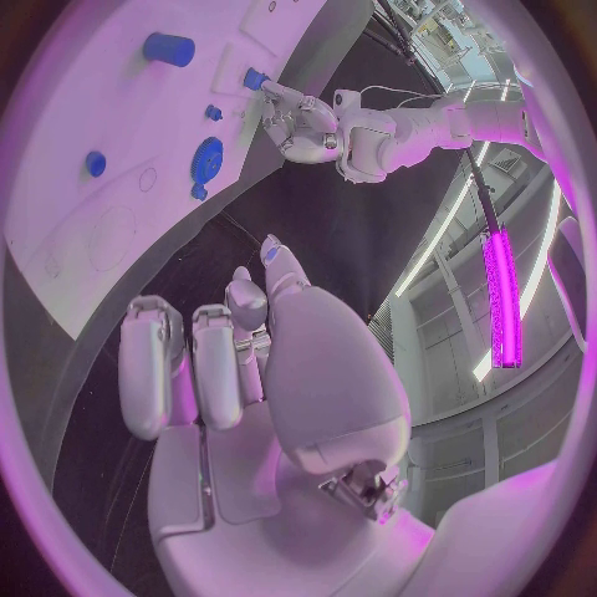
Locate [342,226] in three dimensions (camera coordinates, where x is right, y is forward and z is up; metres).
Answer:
(0.281, 0.887, 0.318)

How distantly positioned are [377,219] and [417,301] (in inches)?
94.95

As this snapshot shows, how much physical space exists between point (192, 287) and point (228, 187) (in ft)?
1.607

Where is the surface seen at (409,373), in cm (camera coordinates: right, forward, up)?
(138.1, 162.1, -71.6)

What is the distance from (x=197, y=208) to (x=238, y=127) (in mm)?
138

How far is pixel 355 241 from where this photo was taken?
3.019ft

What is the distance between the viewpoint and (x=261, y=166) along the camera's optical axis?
473mm

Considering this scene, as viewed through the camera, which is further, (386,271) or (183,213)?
(386,271)

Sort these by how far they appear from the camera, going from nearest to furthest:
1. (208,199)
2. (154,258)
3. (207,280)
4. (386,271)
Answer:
(154,258), (208,199), (207,280), (386,271)

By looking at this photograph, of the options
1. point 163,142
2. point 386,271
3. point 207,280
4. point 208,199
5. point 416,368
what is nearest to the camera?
point 163,142

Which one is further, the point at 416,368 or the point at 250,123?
the point at 416,368

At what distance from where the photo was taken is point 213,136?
187 millimetres

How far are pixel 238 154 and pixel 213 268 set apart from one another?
56.8cm

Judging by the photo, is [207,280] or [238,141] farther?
[207,280]

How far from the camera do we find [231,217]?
93.1cm

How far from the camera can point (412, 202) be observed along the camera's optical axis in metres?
0.735

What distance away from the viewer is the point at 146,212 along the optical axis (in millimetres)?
150

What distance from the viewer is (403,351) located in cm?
171.2

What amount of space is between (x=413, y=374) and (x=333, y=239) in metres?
1.766

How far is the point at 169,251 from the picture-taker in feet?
0.822

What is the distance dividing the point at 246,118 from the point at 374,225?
832 millimetres

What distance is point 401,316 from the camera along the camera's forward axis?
2.046 m

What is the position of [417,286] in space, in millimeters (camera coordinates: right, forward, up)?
(2141, 2418, 153)
